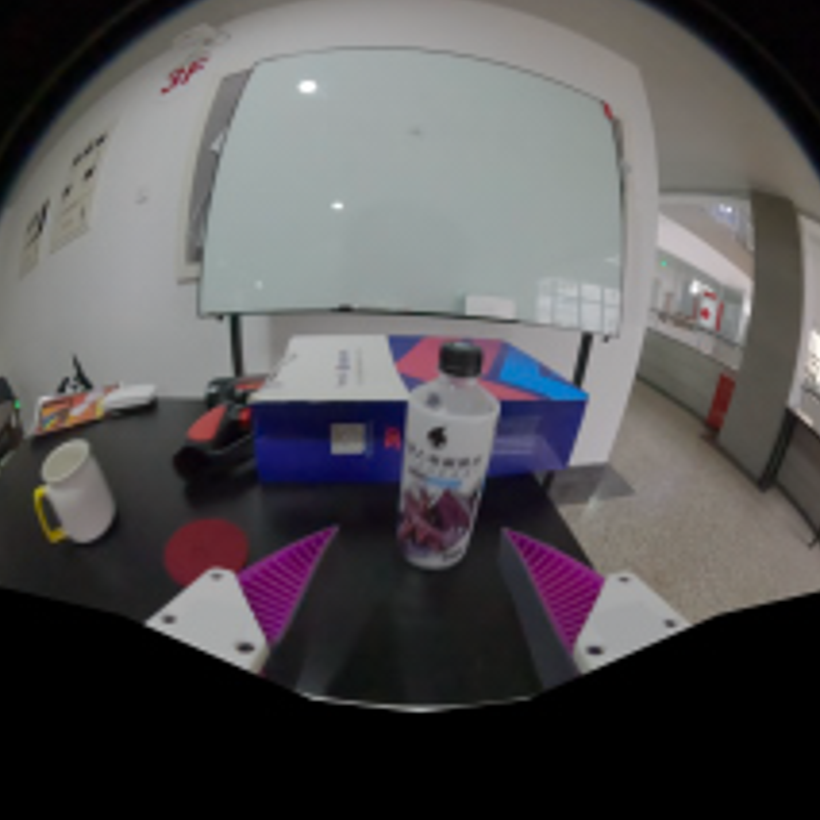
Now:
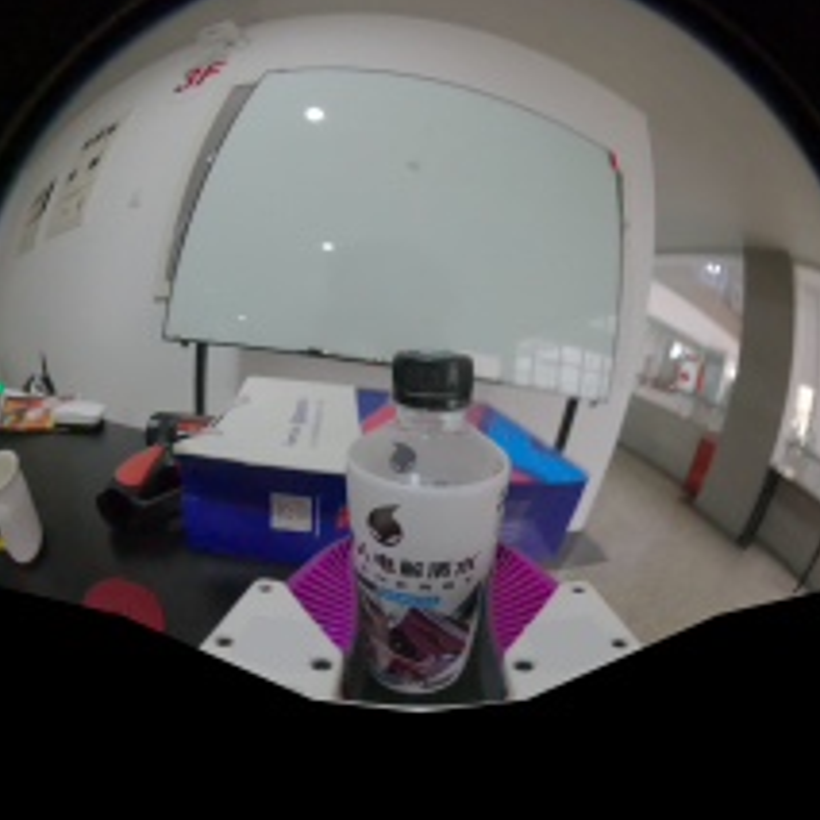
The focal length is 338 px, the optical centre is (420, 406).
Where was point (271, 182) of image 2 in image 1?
[282, 161]
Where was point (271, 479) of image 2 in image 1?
[331, 412]
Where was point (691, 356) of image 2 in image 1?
[710, 293]
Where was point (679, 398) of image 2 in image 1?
[699, 335]
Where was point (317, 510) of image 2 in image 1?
[370, 433]
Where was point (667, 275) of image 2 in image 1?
[680, 213]
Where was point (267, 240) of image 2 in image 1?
[287, 213]
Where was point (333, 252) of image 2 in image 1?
[350, 217]
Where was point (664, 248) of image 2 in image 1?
[670, 188]
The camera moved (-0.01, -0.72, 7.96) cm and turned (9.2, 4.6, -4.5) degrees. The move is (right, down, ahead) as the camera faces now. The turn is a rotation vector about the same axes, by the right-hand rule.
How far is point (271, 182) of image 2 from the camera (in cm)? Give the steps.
Same point in image 1: (282, 161)
Lens distortion: too large to triangulate
Depth by eye ≈ 62.1 cm
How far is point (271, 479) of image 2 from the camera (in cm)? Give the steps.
Same point in image 1: (331, 412)
Lens distortion: too large to triangulate
Depth by eye ≈ 26.2 cm
